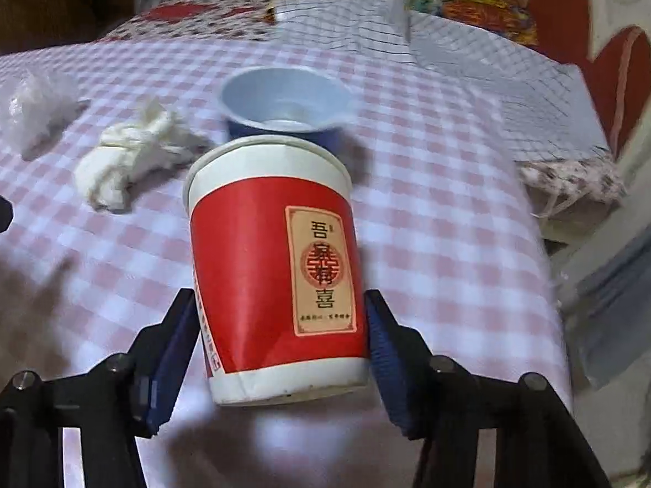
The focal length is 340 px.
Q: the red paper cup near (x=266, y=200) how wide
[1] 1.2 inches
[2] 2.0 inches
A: 2
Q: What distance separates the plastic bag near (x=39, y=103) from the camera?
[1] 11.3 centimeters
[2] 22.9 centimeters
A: 2
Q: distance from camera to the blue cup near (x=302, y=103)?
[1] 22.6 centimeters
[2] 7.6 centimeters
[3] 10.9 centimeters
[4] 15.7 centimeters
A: 1
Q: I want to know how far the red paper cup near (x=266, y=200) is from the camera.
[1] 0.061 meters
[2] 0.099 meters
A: 2
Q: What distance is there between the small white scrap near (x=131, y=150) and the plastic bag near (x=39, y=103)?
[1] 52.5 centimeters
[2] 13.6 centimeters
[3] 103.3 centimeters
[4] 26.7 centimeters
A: 2
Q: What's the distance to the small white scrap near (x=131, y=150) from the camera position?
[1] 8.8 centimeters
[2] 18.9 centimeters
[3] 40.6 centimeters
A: 2
